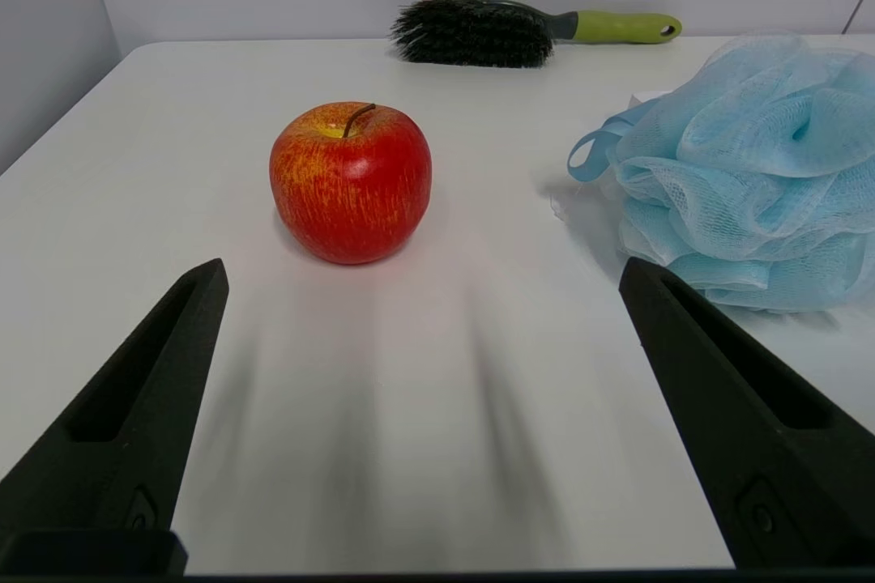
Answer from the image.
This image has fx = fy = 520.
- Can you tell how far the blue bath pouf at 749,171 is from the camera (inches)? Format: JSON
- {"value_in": 7.9}
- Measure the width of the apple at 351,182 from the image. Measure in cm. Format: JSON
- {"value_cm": 7.8}
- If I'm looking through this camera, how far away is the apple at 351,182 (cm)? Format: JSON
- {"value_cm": 23.5}
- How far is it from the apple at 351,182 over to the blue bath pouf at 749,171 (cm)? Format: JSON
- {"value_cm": 16.1}
